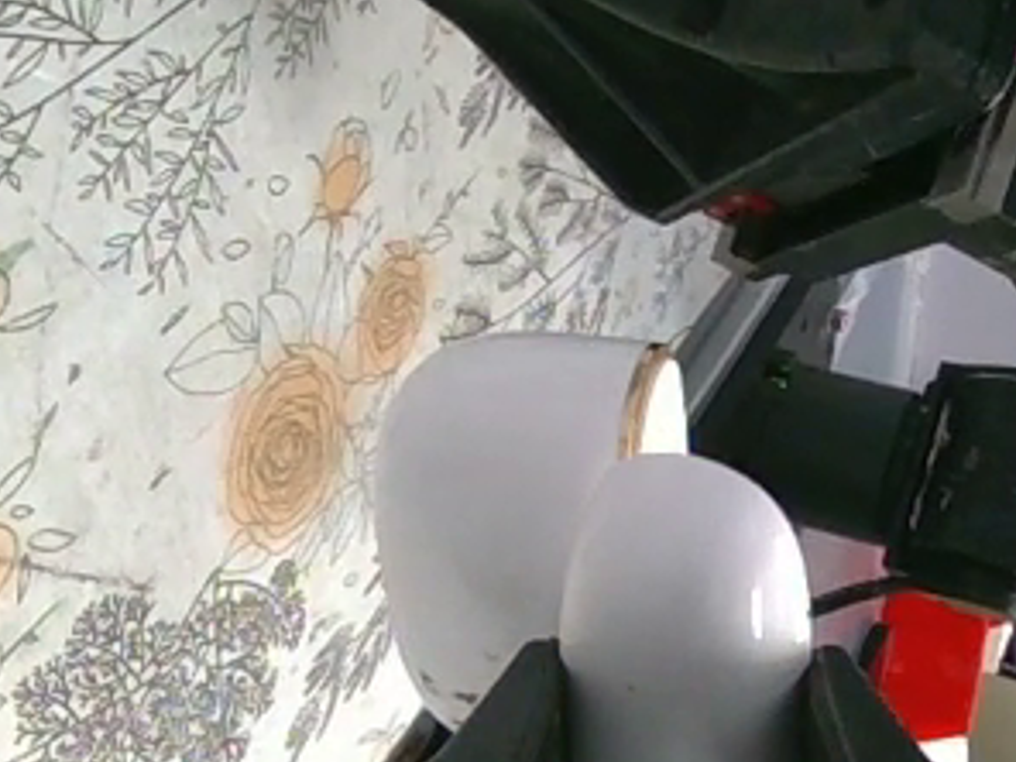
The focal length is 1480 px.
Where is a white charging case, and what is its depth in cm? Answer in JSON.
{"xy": [499, 492], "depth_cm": 14.6}
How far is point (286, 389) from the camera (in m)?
0.290
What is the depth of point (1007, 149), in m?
0.197
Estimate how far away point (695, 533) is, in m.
0.129
